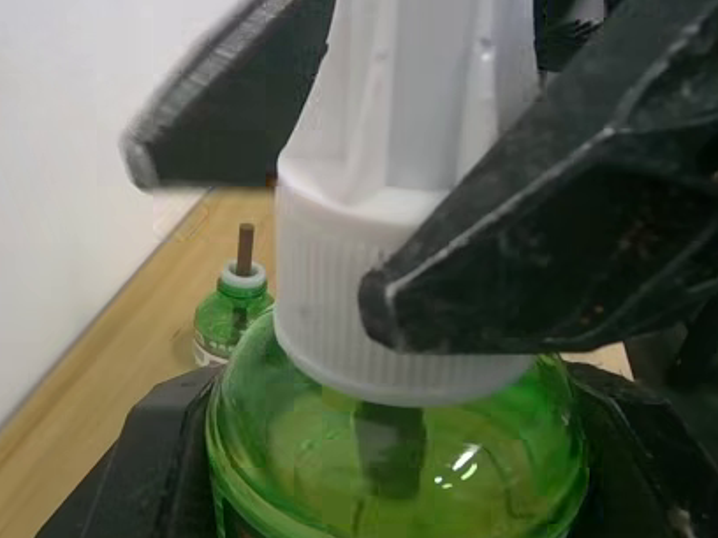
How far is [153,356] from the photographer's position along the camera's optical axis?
1.170 ft

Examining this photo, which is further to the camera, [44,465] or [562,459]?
[44,465]

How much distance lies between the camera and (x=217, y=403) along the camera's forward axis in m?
0.074

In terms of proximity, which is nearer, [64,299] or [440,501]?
[440,501]

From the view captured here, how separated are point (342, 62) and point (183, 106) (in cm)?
2.3

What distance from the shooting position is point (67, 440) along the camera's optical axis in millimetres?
300

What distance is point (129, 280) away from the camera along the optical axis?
1.340ft

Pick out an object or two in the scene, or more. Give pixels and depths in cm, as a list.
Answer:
- white cap [349,292]: 6.0 cm

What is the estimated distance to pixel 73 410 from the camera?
0.315 m

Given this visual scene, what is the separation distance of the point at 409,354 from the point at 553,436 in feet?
0.071

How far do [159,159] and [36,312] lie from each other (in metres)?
0.268

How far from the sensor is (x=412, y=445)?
6.5cm

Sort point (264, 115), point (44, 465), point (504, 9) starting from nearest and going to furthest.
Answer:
point (504, 9) < point (264, 115) < point (44, 465)

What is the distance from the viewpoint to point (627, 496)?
0.068m

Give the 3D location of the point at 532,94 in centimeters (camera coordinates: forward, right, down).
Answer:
(6.0, 1.4, -1.5)

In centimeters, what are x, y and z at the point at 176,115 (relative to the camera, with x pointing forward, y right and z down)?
(7.6, -2.0, -1.6)

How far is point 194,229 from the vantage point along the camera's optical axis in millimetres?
470

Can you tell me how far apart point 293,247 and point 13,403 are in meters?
0.297
